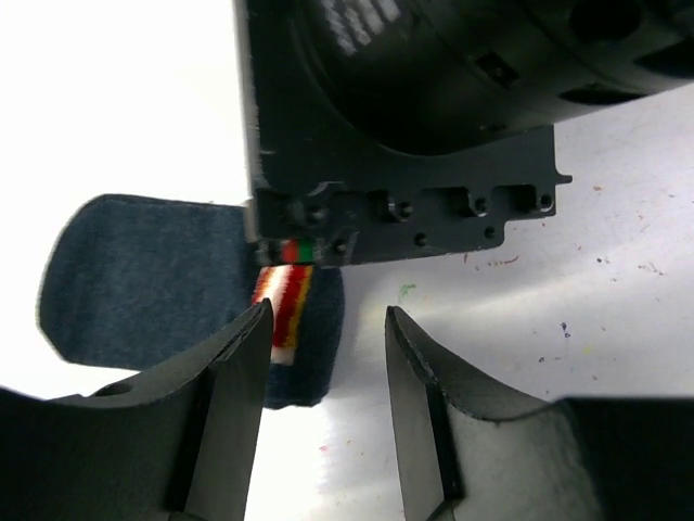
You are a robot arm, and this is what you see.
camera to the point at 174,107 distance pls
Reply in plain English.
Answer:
Its depth is about 0.217 m.
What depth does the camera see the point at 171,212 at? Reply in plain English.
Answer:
I'd say 0.203 m.
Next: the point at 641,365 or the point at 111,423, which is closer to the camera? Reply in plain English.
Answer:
The point at 111,423 is nearer.
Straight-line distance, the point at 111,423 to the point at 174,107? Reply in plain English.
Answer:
Just about 0.205 m.
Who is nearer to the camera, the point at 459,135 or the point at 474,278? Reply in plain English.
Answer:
Going with the point at 459,135.
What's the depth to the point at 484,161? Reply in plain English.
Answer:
About 0.096 m.
